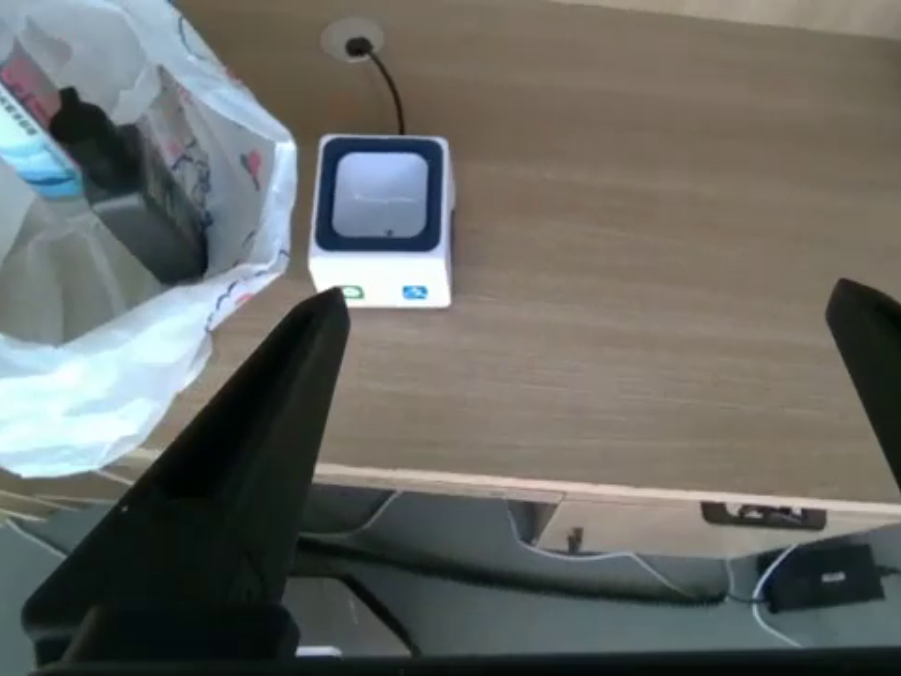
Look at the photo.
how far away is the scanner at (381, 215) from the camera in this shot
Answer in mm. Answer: 433mm or so.
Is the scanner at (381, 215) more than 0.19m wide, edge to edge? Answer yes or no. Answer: no
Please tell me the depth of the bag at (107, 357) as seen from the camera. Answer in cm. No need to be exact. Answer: Looks like 35cm.
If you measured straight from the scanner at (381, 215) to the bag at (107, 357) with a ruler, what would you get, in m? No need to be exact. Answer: Around 0.19m, point to point.
